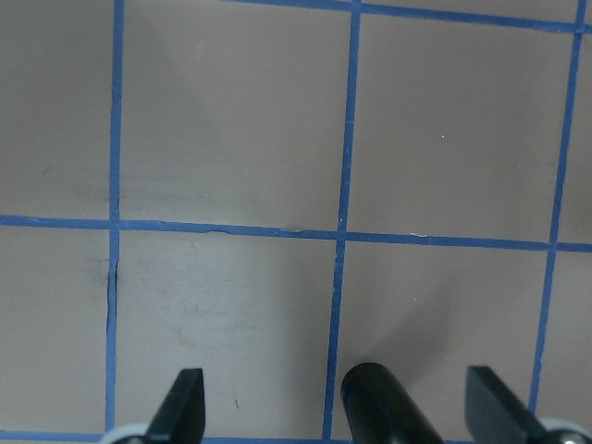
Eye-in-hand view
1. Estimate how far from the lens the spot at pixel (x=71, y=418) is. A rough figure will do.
I'd estimate 18 inches.
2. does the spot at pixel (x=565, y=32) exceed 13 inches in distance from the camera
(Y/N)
Y
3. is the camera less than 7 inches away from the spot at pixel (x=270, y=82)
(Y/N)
N
